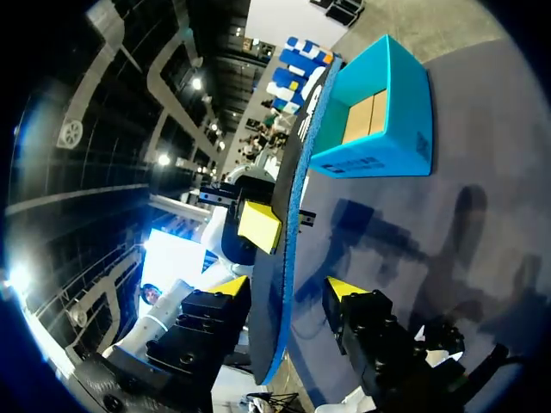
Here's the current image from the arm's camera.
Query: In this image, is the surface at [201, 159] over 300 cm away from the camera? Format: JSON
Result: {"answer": true}
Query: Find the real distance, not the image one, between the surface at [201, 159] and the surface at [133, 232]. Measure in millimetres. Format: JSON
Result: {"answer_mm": 4056}
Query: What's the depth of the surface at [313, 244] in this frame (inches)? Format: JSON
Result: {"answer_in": 24.1}
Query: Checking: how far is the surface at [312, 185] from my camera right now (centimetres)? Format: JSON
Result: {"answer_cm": 75.0}
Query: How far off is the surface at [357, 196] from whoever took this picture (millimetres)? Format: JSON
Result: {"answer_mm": 456}
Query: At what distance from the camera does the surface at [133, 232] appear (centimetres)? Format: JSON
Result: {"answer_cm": 449.6}
